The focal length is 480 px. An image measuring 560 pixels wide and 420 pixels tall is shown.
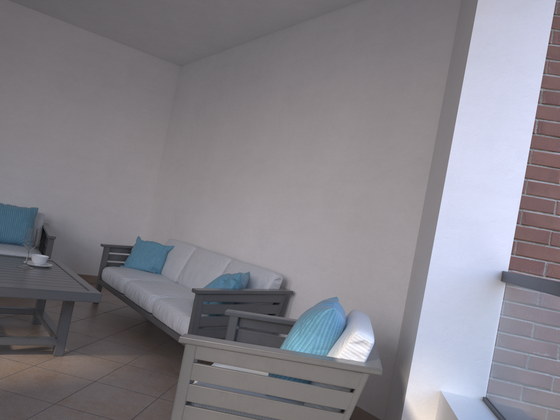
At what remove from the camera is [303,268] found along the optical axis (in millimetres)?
3657

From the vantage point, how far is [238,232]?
14.7ft

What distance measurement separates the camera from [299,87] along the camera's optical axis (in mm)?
4113

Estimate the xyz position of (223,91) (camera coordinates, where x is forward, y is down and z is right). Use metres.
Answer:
(5.21, -1.28, -0.61)

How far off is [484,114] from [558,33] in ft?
1.67

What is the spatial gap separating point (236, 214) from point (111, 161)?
7.16ft

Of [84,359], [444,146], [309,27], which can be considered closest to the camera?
[444,146]

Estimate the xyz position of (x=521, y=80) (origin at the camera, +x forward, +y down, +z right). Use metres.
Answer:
(2.30, -0.61, 1.14)

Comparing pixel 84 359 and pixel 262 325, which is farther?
pixel 84 359

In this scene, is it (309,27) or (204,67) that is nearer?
(309,27)

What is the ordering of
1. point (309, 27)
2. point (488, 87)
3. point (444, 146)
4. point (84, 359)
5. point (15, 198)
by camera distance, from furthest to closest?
point (15, 198) > point (309, 27) > point (84, 359) > point (444, 146) > point (488, 87)

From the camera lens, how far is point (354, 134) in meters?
3.48

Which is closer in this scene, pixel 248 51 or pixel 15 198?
pixel 248 51

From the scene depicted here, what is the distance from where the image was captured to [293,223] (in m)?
3.85

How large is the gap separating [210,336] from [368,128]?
1.79m

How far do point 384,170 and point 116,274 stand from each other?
8.91 feet

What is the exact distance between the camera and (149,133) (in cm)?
611

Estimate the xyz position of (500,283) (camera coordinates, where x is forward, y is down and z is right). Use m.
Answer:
(2.25, 0.34, 1.02)

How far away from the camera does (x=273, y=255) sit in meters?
3.99

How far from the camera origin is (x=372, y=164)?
3284 mm

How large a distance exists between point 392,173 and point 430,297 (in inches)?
41.7

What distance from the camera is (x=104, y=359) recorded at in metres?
3.29

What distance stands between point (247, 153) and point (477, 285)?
2.78m
